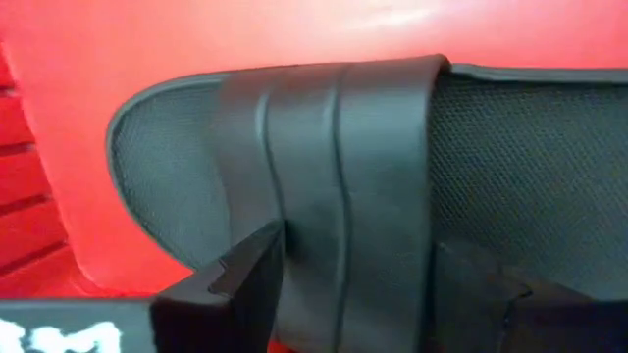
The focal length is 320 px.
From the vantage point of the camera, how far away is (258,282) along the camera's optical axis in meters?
0.074

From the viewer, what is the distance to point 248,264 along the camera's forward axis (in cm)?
7.1

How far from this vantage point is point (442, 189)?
0.102 m

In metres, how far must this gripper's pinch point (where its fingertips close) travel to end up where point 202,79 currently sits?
0.078

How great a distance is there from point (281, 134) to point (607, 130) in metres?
0.095

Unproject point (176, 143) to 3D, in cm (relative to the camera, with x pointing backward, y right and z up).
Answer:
(-12.9, -5.7, 1.5)

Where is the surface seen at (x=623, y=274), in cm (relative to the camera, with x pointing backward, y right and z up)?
(-9.8, 9.6, -3.0)

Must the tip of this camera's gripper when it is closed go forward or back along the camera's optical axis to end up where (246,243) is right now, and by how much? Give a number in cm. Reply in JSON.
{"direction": "back", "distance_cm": 2.6}

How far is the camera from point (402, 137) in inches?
3.44

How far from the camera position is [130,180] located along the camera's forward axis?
0.141m

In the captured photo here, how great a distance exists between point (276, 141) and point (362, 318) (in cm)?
6.5

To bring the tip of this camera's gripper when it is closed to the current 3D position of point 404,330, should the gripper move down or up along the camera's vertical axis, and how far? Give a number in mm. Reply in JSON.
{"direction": "down", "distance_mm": 30}

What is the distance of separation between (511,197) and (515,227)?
10 mm

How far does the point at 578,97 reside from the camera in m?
0.090

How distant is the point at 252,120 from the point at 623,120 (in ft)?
0.354

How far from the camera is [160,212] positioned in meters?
0.142

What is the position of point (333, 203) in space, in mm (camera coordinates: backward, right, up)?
(-98, 6, -7)

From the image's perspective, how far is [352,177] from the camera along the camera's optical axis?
0.309 ft

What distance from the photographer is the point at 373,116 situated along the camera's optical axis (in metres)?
0.089

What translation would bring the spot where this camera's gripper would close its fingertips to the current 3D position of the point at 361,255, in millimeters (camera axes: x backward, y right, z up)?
(9, 4, -6)

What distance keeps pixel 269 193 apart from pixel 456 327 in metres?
0.066
